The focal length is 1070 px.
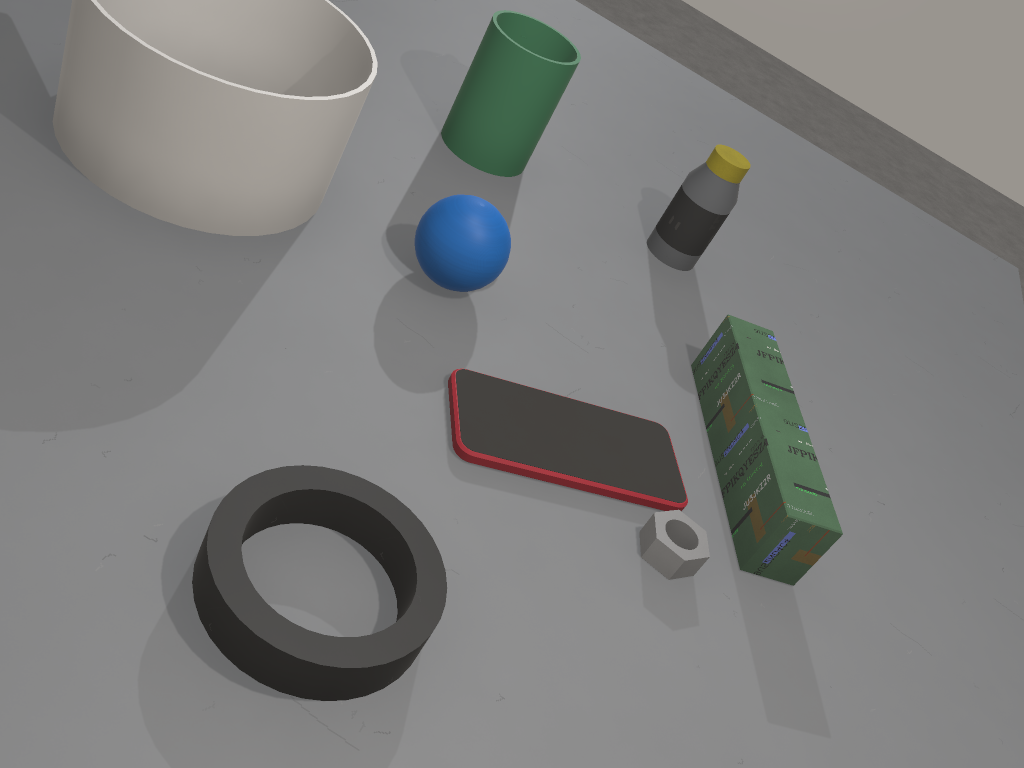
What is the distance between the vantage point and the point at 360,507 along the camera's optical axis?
481 mm

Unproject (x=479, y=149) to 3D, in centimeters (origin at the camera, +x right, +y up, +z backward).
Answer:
(-2.4, 17.5, -79.9)

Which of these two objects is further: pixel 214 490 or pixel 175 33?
pixel 175 33

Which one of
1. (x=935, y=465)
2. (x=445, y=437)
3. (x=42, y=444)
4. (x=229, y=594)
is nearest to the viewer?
(x=229, y=594)

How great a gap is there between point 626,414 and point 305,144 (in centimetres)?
24.3

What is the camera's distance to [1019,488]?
0.810 metres

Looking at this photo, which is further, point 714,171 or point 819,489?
point 714,171

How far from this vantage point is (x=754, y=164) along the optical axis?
1.068 meters

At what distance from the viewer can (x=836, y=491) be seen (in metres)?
0.698

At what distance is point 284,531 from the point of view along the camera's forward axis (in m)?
0.479

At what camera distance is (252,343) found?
56.0cm

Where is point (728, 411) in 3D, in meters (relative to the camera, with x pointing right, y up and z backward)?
(0.134, -0.017, -0.664)

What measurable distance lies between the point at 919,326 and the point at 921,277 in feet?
0.357

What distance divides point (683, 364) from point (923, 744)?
282mm

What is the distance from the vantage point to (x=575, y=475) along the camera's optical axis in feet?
1.909

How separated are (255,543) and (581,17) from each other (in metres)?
0.863

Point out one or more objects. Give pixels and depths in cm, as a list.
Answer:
- bottle (698, 209): 79.7 cm
- phone (563, 441): 59.9 cm

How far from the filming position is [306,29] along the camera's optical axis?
689 mm
